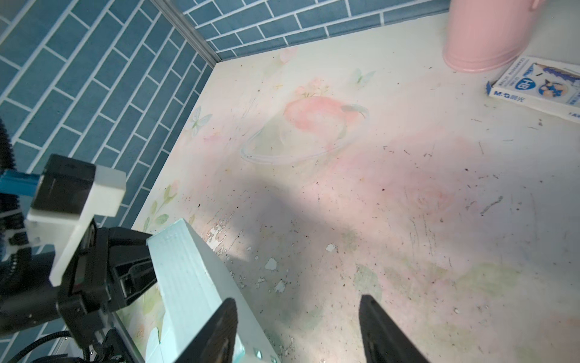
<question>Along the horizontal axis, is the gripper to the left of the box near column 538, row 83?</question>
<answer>yep</answer>
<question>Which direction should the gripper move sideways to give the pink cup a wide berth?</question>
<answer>left</answer>
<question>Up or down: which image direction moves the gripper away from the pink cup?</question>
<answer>down</answer>
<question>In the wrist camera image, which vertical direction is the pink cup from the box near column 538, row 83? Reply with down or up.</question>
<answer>up</answer>
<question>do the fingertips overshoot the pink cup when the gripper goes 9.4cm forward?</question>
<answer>nope</answer>
